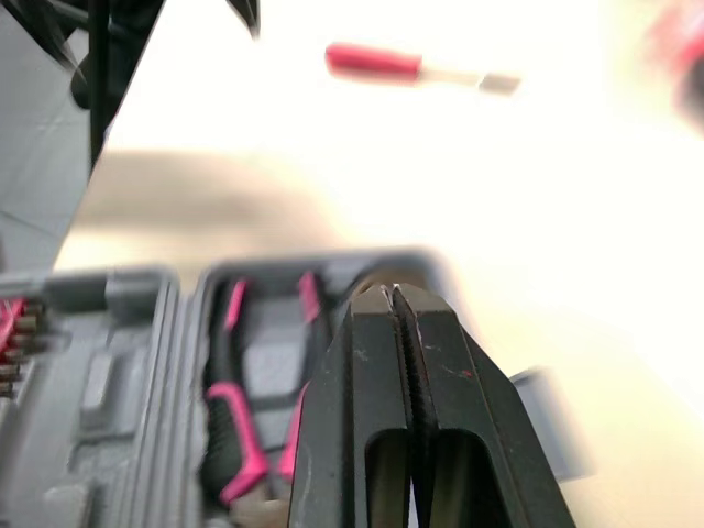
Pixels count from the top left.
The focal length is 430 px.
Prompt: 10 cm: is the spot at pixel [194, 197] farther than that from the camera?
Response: Yes

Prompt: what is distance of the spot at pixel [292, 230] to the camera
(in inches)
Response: Roughly 10.0 in

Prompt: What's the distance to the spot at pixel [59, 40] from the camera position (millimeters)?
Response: Roughly 181 mm

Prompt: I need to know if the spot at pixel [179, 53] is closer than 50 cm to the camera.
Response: Yes

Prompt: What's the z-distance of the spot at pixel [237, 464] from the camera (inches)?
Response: Roughly 6.1 in

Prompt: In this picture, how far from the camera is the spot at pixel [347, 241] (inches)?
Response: Roughly 9.9 in

